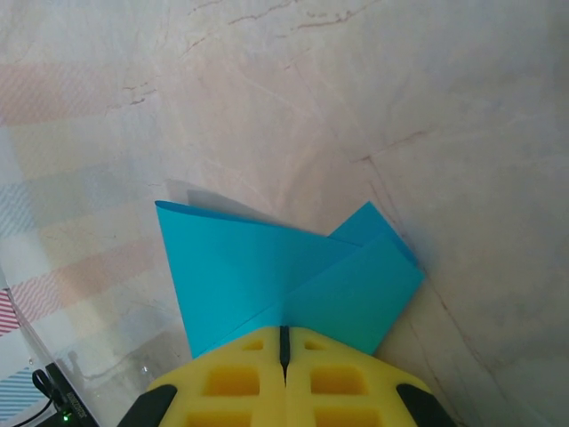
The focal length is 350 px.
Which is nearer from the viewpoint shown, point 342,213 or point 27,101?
point 342,213

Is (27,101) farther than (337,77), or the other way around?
(27,101)

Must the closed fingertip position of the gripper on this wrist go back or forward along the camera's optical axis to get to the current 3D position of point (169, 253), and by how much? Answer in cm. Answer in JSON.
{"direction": "forward", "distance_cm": 2.8}

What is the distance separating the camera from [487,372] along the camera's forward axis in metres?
0.060

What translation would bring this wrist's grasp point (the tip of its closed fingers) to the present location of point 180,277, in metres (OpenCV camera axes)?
(-0.036, -0.013, 0.028)

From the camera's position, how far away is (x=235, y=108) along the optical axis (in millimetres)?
81

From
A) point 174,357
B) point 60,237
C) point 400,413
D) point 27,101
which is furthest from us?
point 60,237

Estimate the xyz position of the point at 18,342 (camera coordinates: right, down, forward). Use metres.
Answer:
(-0.476, 0.233, 0.628)

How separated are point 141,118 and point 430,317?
0.099 metres

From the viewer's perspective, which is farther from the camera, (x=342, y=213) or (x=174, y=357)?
(x=174, y=357)

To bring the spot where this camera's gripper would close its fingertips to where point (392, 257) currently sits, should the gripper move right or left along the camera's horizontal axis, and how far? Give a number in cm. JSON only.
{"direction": "right", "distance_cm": 1.9}

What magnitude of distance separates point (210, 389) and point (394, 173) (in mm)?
54

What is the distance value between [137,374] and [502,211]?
21.9 centimetres

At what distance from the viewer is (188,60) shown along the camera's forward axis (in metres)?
0.087

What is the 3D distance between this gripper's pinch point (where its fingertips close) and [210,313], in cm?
3.3

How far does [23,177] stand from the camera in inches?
9.68

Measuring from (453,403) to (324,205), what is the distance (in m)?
0.046

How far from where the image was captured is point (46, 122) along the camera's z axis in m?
0.175

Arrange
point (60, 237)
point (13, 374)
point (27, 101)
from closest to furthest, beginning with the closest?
point (27, 101) → point (60, 237) → point (13, 374)

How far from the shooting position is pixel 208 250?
0.104m

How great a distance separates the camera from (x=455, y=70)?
1.94 inches

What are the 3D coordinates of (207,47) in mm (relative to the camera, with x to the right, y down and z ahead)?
(-17, -39, 81)

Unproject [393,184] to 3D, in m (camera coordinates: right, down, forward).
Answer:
(0.020, -0.005, 0.061)

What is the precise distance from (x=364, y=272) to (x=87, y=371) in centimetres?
33.8

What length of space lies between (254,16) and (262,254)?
2.10 inches

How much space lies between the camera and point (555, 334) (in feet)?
0.168

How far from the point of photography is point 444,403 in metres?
0.068
